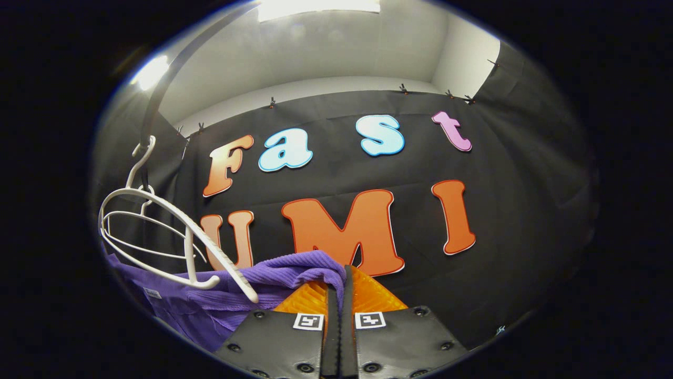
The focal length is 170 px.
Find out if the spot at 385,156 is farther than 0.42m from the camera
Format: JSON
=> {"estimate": true}
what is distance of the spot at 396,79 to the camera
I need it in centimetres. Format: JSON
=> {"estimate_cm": 148.4}
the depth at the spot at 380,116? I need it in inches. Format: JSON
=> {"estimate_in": 27.6}
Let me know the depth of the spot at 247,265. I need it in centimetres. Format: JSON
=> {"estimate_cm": 49.7}
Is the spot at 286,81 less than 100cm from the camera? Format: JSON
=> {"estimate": false}
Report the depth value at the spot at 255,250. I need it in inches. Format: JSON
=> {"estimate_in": 20.5}
